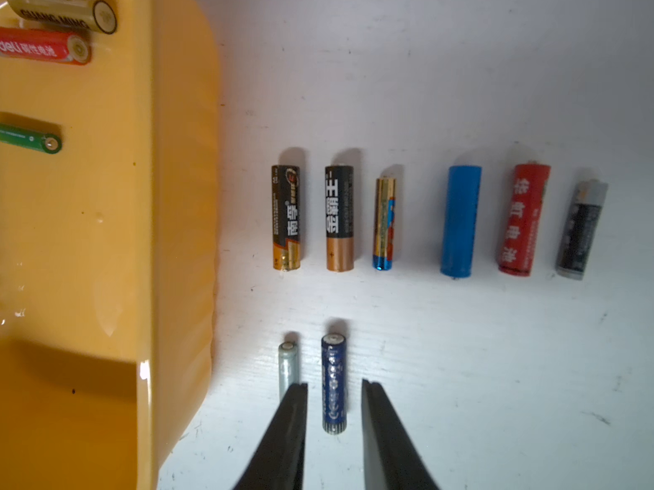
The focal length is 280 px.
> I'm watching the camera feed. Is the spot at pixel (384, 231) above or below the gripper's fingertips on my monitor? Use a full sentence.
In the shot, the spot at pixel (384, 231) is above the gripper's fingertips.
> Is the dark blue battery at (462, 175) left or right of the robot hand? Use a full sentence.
To reach the dark blue battery at (462, 175), the hand has to go right.
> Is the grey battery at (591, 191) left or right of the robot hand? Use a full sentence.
To reach the grey battery at (591, 191), the hand has to go right.
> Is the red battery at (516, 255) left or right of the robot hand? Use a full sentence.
To reach the red battery at (516, 255), the hand has to go right.
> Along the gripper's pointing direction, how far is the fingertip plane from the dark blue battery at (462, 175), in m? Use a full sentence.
Along the tool axis, the dark blue battery at (462, 175) sits beyond the tool tip by 0.061 m.
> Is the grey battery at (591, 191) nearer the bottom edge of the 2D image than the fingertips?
No.
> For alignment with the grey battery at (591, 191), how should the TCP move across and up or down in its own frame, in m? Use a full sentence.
To line the gripper up with the grey battery at (591, 191) in its own frame, it should move 0.114 m to the right and 0.050 m up.
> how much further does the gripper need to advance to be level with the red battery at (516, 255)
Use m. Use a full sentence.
Along the gripper's pointing direction, the red battery at (516, 255) lies ahead of the fingertips by 0.048 m.
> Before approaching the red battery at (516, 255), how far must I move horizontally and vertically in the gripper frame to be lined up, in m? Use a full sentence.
The sideways and vertical offset from the gripper's axis to the red battery at (516, 255) is 0.083 m to the right and 0.025 m up.
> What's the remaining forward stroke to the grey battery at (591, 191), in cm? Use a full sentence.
The forward distance from the fingertips along the gripper's axis to the grey battery at (591, 191) is 5.8 cm.
